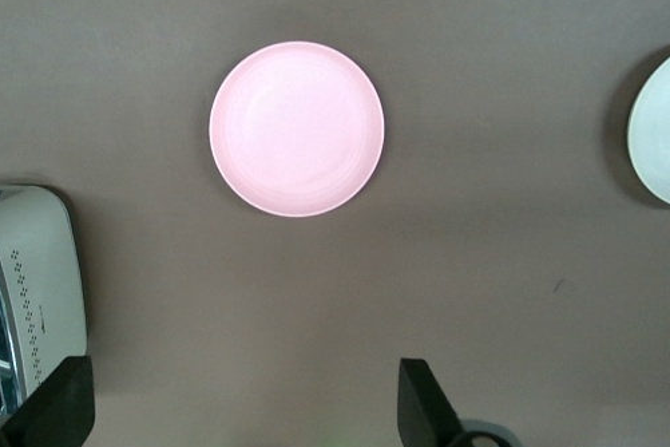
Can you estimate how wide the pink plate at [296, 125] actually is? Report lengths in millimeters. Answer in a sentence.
Width-wise, the pink plate at [296, 125] comes in at 198 mm.
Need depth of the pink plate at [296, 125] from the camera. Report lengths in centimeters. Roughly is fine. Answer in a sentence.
The distance between the lens and the pink plate at [296, 125] is 61 cm.
